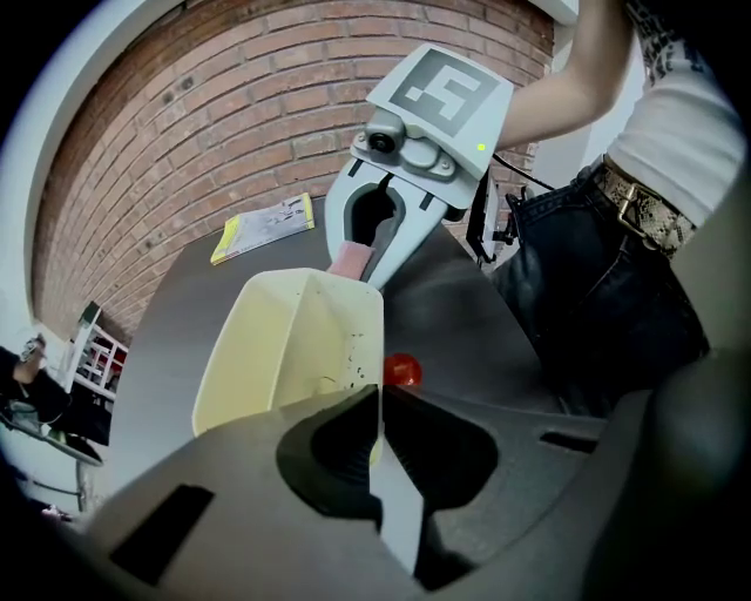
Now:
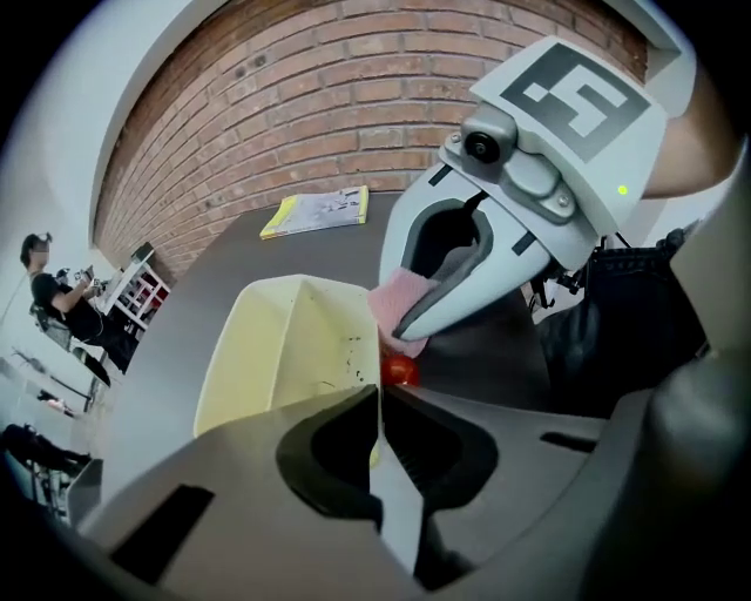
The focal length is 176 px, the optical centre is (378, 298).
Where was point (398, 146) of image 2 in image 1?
[332, 150]
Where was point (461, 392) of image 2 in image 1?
[443, 346]
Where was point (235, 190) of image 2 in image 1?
[174, 223]
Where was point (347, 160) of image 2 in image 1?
[284, 171]
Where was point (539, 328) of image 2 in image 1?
[490, 279]
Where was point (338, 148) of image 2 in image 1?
[274, 161]
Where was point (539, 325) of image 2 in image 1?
[489, 277]
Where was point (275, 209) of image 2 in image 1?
[219, 233]
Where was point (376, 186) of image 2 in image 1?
[316, 191]
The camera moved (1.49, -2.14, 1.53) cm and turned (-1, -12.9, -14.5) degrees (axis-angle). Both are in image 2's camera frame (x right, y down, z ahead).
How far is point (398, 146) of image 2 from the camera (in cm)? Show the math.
Match in image 1: (332, 150)
Lens distortion: too large to triangulate
Depth by eye: about 36.9 cm
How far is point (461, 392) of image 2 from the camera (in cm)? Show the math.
Match in image 1: (443, 346)
Lens distortion: too large to triangulate
Depth by eye: about 15.9 cm
